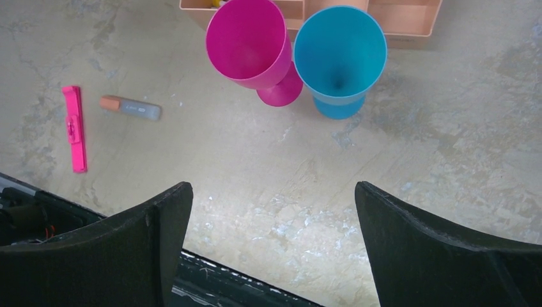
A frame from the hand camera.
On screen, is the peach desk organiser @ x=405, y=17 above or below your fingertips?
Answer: Above.
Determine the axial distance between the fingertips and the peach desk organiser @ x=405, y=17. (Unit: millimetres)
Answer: 315 millimetres.
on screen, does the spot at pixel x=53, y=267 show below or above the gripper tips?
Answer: Below.
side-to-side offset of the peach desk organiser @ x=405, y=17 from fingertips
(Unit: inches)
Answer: Right by 7 inches.
